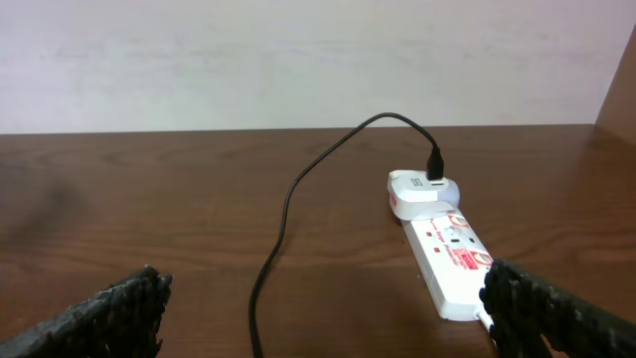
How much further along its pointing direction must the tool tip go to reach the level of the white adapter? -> About 16.8cm
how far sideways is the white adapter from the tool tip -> 12.7cm to the right
